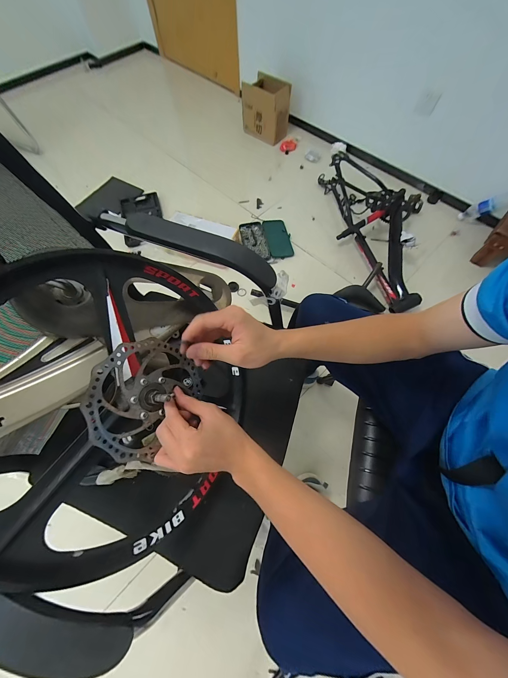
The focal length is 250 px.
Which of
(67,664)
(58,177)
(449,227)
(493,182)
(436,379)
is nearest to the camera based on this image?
(67,664)

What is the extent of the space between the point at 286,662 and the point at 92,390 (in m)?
0.44

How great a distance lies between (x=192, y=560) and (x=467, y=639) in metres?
0.37

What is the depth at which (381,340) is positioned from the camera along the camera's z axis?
0.34m

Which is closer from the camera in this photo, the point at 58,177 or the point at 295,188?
the point at 295,188

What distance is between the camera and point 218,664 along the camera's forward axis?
2.266 feet

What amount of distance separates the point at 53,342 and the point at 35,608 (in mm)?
309

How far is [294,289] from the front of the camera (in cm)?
115.8

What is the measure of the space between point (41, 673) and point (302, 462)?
0.76m

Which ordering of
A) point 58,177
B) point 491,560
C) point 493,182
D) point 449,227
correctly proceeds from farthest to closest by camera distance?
1. point 58,177
2. point 449,227
3. point 493,182
4. point 491,560

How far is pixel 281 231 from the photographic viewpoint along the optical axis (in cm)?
126.4

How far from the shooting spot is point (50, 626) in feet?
0.76

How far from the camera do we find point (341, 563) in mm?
234

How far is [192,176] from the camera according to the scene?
1473 mm

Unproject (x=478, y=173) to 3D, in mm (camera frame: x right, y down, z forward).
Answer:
(970, -712, 1067)

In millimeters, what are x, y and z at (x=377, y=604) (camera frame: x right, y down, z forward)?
(105, 226, 211)

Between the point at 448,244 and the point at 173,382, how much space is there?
1.61m

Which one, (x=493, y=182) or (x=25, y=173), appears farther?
(x=493, y=182)

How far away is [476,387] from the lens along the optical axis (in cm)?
42.9

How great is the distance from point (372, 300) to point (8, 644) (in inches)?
46.31

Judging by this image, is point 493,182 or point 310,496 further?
point 493,182

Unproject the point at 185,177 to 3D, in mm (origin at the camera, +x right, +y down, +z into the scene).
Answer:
(-419, -990, 1516)

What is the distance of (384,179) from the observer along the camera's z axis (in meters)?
1.28
